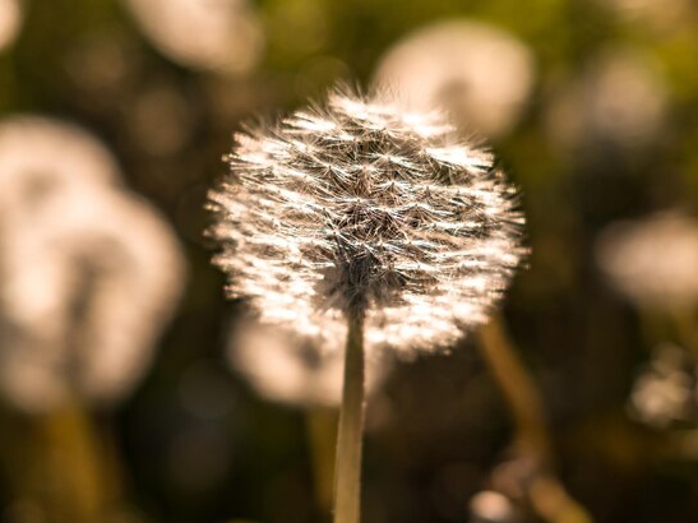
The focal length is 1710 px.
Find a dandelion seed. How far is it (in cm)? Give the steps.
Position in the image: (368, 226)
Endpoints: (212, 198), (523, 251)
Size in pixels = √((523 − 212)² + (251 − 198)²) = 315 px
True size ≈ 4.5 cm
Depth = focal length × true size / size in pixels = 1710 × 4.5 / 315 = 24.4 cm
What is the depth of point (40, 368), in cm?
35.7
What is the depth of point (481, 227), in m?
0.244
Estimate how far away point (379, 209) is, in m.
0.243
